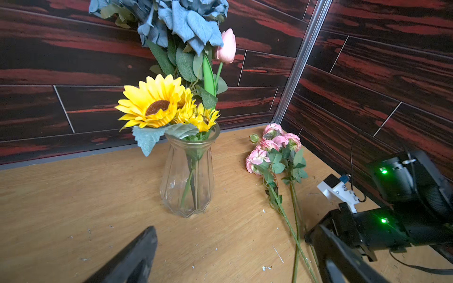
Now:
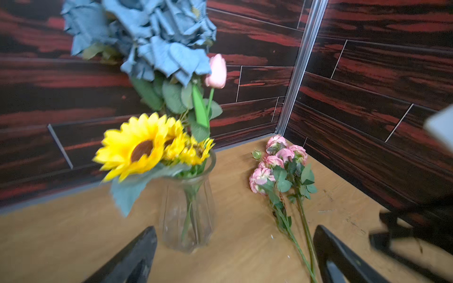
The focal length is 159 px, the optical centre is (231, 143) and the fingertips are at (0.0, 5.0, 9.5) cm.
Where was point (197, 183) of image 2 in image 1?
[202, 148]
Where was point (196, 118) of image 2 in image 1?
[204, 88]
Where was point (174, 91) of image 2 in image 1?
[186, 59]
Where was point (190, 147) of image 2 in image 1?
[197, 115]
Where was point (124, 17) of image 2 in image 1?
out of view
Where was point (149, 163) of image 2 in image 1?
[165, 117]
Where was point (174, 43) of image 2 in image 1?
[192, 11]
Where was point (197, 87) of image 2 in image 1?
[208, 59]
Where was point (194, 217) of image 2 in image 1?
[194, 184]
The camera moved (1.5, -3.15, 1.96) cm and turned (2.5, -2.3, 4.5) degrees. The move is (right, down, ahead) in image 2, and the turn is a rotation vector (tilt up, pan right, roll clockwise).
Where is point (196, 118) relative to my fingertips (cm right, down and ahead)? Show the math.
Match in image 1: (204, 88)
Lens distortion: small, but non-square pixels can throw off triangulation
Depth ~ 23.9 cm
Right of the camera ~ -5.4 cm
Down from the camera ~ -3.5 cm
Offset = (right, down, depth) - fingertips = (-5.4, -3.5, 23.9) - (0.0, 5.0, 9.5) = (-5.4, -8.5, 14.4) cm
Would the fingertips close on that exact spot? no
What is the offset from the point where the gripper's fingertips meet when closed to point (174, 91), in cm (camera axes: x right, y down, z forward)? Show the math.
Match in image 1: (186, 59)
Lens distortion: small, but non-square pixels can throw off triangulation
Depth ~ 21.5 cm
Right of the camera ~ -7.7 cm
Down from the camera ~ -6.6 cm
Offset = (right, down, depth) - fingertips = (-7.7, -6.6, 21.5) - (0.0, 5.0, 9.5) = (-7.7, -11.6, 12.0) cm
Would the fingertips close on that exact spot? no
